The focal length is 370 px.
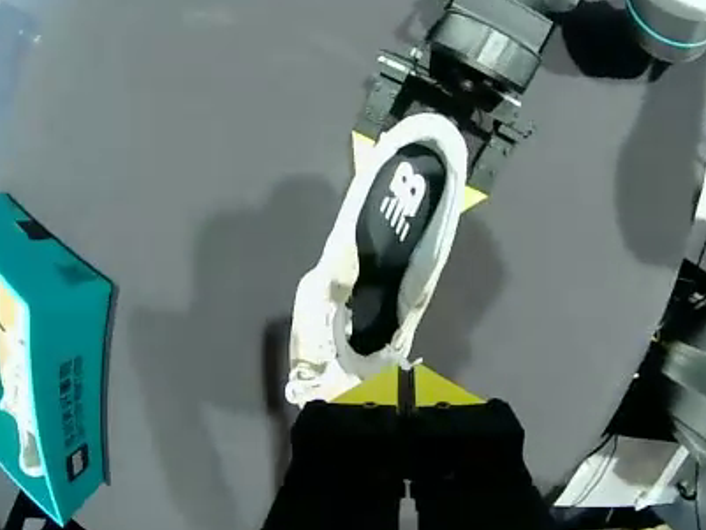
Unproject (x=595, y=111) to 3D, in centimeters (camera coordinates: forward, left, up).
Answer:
(30.8, -25.2, 16.1)

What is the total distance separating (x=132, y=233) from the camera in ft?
1.22

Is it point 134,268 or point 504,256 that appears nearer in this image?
point 504,256

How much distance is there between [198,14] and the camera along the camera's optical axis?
330 millimetres

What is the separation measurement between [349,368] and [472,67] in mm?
237

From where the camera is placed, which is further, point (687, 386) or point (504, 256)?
point (687, 386)

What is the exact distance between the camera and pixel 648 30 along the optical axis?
0.635ft

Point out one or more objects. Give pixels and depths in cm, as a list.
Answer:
- shoe [386, 259]: 31.8 cm

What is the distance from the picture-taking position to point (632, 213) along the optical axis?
31.9 cm

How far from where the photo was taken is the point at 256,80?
33.6 centimetres

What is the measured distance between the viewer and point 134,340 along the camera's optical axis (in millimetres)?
390

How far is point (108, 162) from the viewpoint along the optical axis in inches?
14.27

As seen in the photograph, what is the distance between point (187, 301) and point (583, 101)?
473 mm

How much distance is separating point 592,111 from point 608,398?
1.109 feet

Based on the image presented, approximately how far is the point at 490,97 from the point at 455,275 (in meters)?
0.17

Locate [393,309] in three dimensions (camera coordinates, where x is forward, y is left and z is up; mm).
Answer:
(329, -35, -39)

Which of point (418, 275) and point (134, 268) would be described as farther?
point (134, 268)

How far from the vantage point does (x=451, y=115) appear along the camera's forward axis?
0.33 metres
